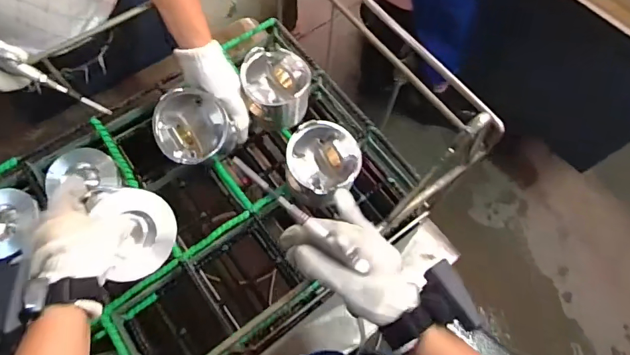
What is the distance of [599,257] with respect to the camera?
4.618 ft

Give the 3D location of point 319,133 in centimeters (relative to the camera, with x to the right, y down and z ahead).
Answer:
(0.8, -7.1, 67.1)

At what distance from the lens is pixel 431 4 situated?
1179 millimetres

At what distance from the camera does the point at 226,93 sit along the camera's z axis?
642 mm

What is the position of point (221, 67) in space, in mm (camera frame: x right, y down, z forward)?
(-144, -170, 639)

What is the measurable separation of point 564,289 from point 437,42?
3.078 ft

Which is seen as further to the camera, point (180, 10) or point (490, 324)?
point (490, 324)

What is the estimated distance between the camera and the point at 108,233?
480mm

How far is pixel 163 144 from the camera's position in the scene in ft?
2.06

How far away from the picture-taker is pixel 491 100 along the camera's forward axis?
4.564 feet

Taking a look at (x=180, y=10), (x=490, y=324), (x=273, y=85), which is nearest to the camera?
(x=180, y=10)

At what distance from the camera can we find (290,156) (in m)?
0.63

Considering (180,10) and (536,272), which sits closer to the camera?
(180,10)

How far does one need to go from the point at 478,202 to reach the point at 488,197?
0.135 feet

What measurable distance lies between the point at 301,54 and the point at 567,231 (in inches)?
46.16

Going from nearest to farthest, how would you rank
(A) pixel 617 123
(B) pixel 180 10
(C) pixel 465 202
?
(B) pixel 180 10
(A) pixel 617 123
(C) pixel 465 202

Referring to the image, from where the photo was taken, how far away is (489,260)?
59.97 inches

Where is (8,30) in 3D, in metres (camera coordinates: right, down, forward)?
(-0.441, -0.211, 0.601)

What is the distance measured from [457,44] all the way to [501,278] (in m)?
0.85

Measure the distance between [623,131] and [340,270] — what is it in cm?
120.6

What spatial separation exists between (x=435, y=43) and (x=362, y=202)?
707 millimetres

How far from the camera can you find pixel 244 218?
68.2cm

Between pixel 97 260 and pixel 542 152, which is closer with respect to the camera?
pixel 97 260
